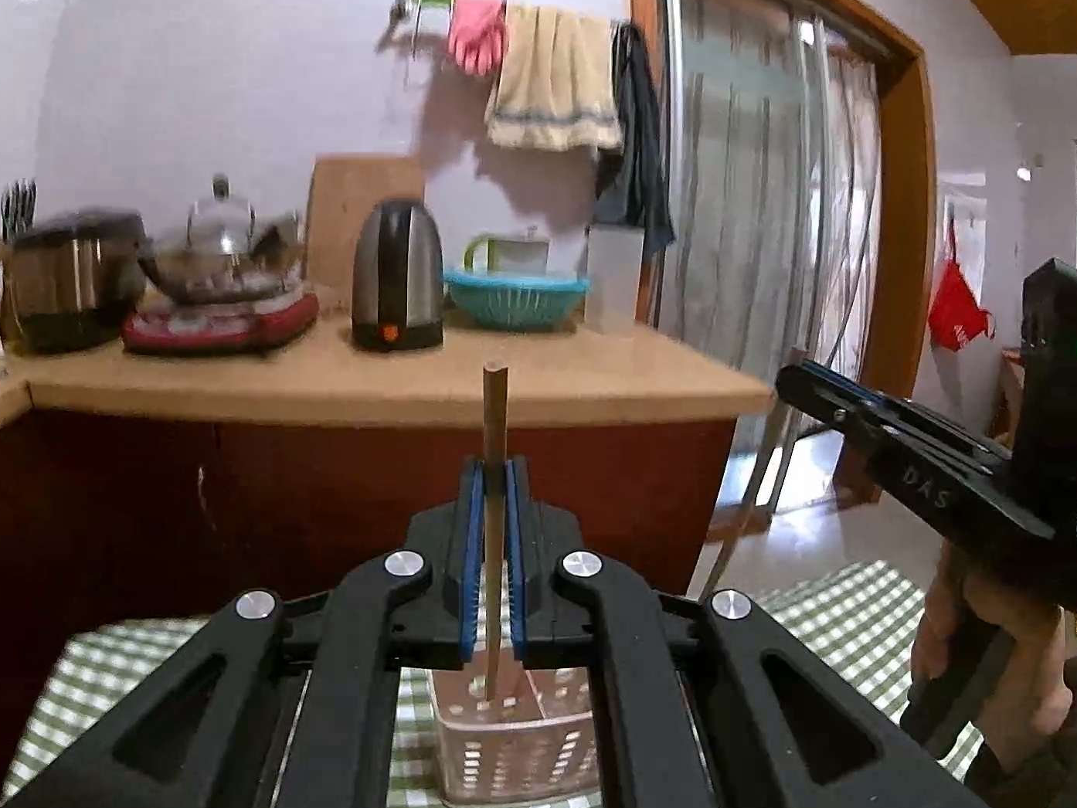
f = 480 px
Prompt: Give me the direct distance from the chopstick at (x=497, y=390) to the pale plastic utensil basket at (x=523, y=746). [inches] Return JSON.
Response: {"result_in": 9.0}

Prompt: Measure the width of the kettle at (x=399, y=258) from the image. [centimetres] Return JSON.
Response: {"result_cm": 13.7}

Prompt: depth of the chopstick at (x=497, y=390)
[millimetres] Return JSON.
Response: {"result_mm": 109}

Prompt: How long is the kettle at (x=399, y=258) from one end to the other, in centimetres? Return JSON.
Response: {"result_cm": 22.0}

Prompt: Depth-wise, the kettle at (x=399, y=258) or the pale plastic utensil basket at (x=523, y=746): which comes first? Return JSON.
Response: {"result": "pale plastic utensil basket"}

